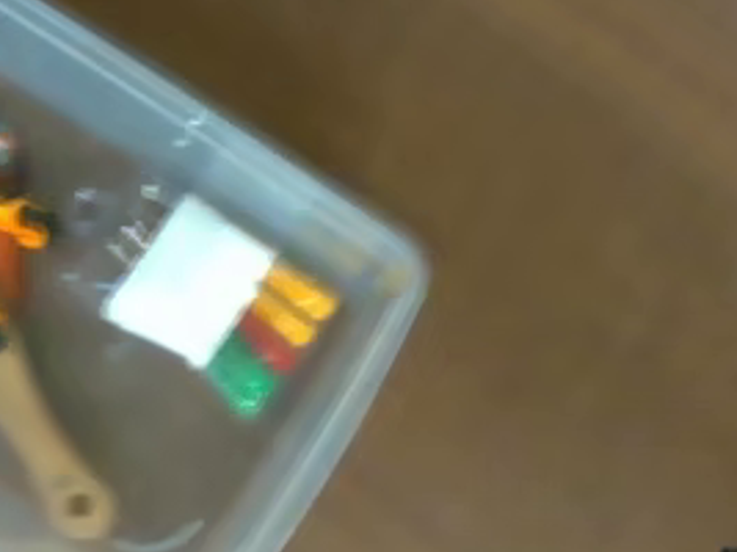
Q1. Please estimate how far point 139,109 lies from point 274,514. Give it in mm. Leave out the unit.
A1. 192

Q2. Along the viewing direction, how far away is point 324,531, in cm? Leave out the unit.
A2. 41.6

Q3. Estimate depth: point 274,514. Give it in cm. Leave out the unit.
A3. 41.1

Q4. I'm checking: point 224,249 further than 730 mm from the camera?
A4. no

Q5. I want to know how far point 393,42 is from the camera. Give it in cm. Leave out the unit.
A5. 46.2

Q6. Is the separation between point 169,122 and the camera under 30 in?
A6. yes

